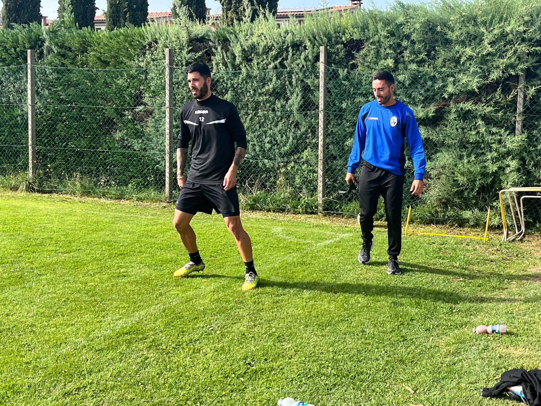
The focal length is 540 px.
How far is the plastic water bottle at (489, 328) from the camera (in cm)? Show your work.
Edges: (472, 329), (506, 329)
Real span: about 24.8 cm
Span in pixels = 506 - 472 = 34 px
Depth = focal length * real span / span in pixels = 540 * 24.8 / 34 = 393.9 cm
